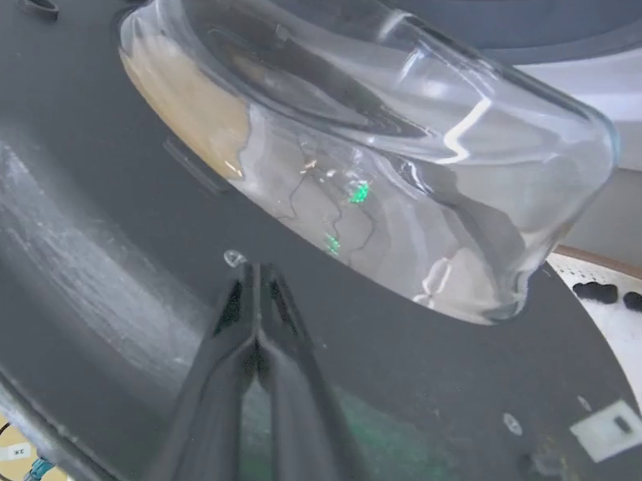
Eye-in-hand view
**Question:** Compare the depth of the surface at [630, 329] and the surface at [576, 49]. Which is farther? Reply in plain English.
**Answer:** It's the surface at [630, 329].

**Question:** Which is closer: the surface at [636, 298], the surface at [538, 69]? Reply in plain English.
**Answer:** The surface at [538, 69] is the nearer one.

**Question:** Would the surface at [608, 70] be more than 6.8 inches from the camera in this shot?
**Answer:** Yes.

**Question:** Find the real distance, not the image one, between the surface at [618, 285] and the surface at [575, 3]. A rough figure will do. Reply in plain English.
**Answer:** Looks like 12 inches.

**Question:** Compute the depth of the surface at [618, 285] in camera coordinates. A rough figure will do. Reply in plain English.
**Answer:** Estimated at 18 inches.

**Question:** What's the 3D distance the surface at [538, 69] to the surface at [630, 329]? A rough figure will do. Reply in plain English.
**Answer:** It's about 11 inches.

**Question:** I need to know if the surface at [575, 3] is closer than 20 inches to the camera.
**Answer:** Yes.

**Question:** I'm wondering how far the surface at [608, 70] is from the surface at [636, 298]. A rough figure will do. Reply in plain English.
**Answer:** Estimated: 10 inches.

